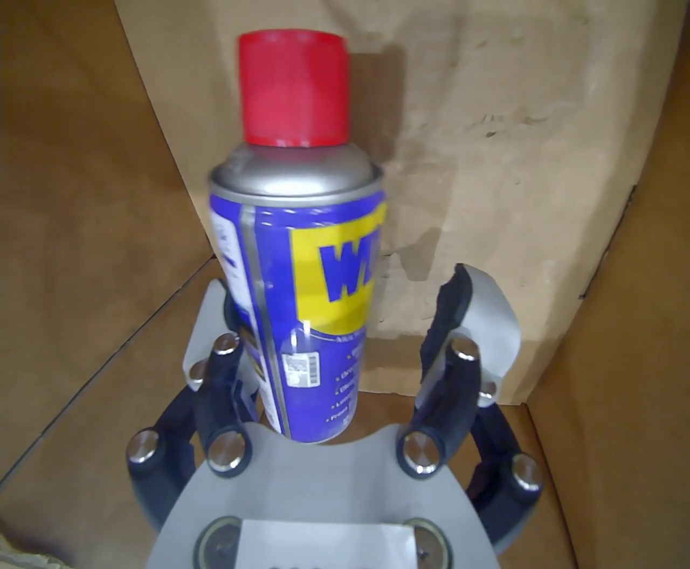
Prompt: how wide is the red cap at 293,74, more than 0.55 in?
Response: yes

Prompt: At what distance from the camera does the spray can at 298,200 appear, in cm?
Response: 6.2 cm

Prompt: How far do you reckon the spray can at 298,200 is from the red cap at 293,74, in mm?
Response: 29 mm

